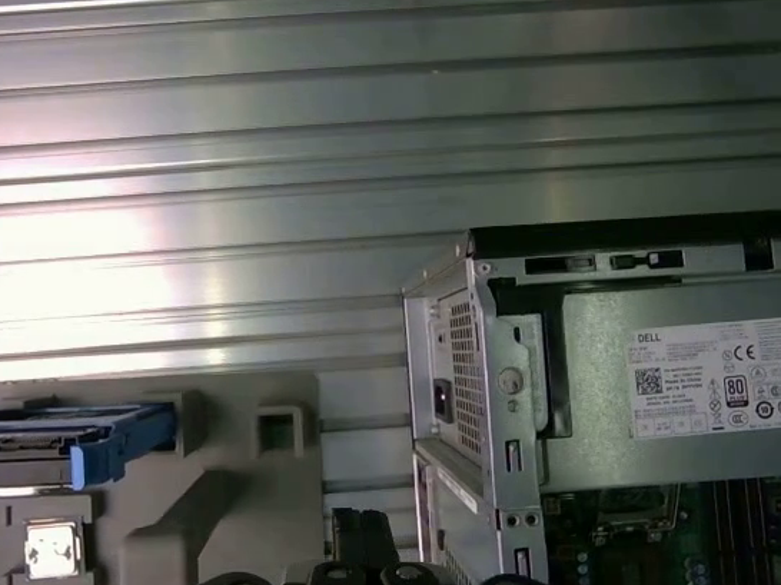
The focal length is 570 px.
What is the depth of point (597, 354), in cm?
21.8
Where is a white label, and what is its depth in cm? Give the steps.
Pixel: (700, 378)
Edge pixels: (702, 325), (710, 432)
Size in the image = sqrt((710 - 702)^2 + (432 - 325)^2) = 107 px
True size: about 4.2 cm
Depth = focal length * true size / size in the image = 570 * 4.2 / 107 = 22.4 cm
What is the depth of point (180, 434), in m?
0.328
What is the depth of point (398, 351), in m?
0.376
